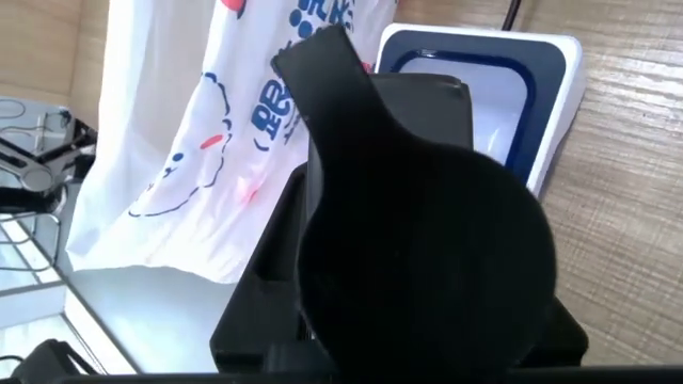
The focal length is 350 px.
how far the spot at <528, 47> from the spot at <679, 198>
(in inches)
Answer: 4.1
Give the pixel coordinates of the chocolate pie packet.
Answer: no chocolate pie packet in this image
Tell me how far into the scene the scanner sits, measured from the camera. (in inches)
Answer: 6.0
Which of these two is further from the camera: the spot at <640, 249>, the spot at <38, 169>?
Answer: spot at <38, 169>
